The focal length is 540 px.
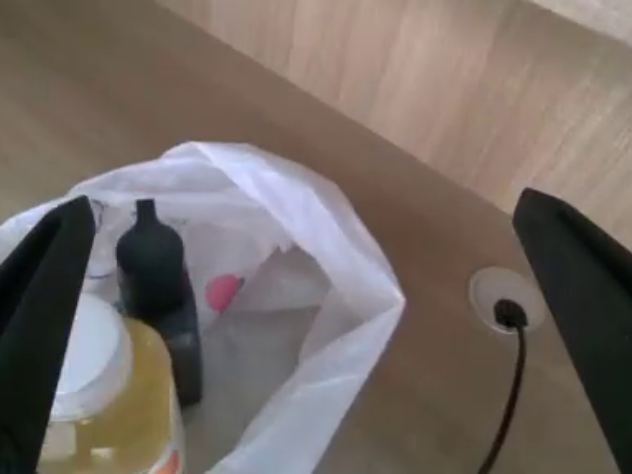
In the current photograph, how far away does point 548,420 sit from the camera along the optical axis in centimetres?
36.8

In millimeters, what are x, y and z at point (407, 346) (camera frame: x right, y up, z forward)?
(63, -77, 387)

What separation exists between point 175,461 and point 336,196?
17.5 cm

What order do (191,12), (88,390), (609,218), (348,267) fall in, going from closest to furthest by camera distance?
(88,390) < (348,267) < (609,218) < (191,12)

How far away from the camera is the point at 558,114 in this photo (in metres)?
0.379

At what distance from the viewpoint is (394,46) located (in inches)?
16.77

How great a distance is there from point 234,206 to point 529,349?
9.26 inches

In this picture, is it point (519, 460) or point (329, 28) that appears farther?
point (329, 28)

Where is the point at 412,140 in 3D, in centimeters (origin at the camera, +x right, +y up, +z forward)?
(8.0, 8.2, 46.5)

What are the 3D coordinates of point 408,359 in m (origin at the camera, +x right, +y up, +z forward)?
(0.063, -0.085, 0.381)

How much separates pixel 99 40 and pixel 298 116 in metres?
0.231

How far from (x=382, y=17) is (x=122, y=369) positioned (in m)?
0.343

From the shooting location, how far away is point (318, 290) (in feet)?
1.285

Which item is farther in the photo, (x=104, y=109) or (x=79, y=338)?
(x=104, y=109)

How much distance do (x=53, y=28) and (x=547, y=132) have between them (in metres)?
0.481

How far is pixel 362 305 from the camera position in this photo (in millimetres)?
297

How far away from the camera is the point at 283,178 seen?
0.317 metres

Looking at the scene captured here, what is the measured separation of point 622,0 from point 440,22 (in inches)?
8.88

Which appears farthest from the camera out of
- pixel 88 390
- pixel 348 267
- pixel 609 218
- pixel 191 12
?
pixel 191 12

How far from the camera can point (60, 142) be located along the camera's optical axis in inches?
17.48

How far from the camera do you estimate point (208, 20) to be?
535 millimetres

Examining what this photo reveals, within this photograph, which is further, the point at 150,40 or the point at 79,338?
the point at 150,40

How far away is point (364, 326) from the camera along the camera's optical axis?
0.931 feet
